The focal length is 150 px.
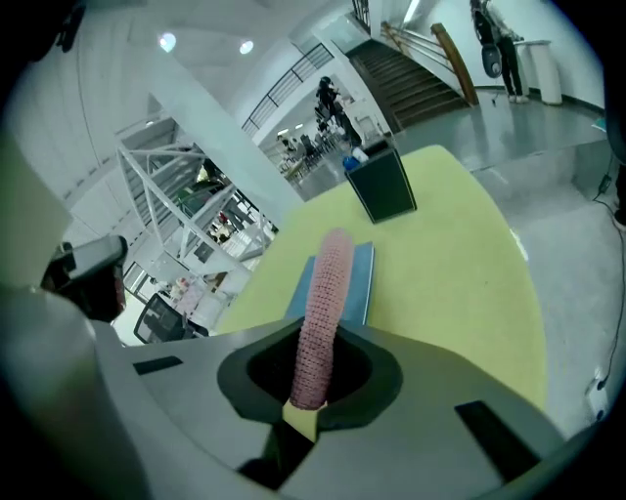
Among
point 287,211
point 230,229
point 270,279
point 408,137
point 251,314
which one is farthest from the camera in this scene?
point 230,229

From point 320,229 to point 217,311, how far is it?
9.862 feet

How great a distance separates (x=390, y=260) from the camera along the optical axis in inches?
7.65

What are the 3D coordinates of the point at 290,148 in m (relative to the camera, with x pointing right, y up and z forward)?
(-0.841, 3.404, 4.629)

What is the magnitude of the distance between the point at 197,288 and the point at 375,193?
2.58 m

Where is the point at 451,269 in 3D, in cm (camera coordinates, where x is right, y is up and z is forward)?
(15.1, -2.6, 13.0)

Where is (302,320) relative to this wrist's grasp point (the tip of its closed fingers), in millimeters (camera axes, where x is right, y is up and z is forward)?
(-1, 5, -16)

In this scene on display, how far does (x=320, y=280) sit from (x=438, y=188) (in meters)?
0.27

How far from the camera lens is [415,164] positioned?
0.976 feet

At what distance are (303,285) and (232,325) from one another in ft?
0.81

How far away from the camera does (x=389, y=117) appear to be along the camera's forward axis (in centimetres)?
159.8

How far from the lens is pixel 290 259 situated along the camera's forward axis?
37.8 cm

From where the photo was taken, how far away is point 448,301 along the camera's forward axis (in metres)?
0.12

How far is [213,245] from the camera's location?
0.85m

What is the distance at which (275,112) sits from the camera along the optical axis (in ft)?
15.02

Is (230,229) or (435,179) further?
(230,229)

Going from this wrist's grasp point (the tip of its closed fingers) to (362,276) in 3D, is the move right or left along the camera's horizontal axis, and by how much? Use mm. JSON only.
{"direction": "right", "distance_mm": 72}

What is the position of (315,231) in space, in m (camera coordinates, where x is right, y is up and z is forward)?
(0.001, 0.037, 0.389)

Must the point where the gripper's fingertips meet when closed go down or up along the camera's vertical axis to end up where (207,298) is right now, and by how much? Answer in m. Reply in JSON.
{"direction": "down", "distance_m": 0.961}

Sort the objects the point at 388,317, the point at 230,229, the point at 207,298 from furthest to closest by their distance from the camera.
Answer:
the point at 230,229, the point at 207,298, the point at 388,317

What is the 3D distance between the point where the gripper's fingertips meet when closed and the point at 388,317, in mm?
102

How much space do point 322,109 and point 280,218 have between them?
2667 mm

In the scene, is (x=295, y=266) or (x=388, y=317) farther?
(x=295, y=266)

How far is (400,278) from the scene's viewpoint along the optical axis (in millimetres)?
168

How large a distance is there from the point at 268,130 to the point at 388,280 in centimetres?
725.2

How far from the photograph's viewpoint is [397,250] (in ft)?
0.64

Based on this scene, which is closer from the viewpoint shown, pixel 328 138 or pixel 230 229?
pixel 328 138
